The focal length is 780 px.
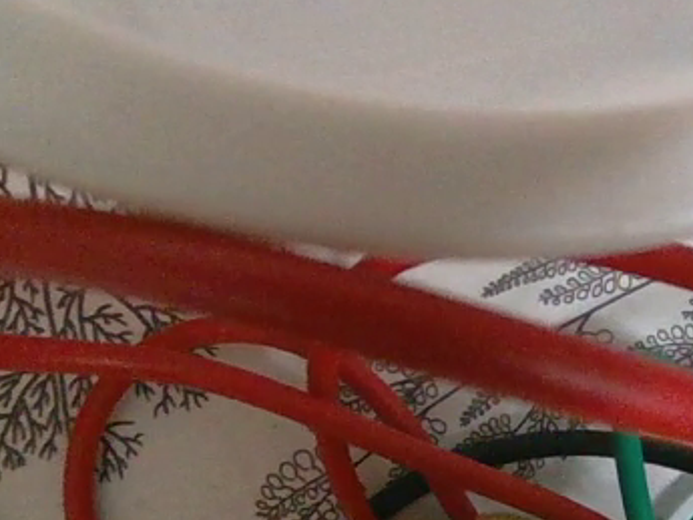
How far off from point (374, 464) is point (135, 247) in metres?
0.055

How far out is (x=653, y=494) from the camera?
9.8 cm

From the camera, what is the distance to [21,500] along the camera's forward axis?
9.4 cm

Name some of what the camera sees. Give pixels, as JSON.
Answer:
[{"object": "red cable", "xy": [390, 310]}]

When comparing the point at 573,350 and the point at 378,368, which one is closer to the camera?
the point at 573,350

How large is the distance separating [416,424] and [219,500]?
0.025 metres

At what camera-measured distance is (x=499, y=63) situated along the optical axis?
10.0 cm

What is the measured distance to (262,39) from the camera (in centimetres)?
9.8

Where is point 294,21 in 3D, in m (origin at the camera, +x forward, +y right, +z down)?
(0.099, -0.006, -0.030)

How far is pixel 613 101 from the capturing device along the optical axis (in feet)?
0.332

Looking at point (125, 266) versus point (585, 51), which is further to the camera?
point (585, 51)

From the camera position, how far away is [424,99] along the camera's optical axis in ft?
0.326

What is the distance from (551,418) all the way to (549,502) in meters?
0.011

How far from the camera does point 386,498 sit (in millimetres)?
96

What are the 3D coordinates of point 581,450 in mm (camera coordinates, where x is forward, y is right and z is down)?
(96, 30, 24)

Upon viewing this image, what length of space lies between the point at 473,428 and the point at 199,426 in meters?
0.033

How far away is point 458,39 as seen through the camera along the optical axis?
0.100 metres
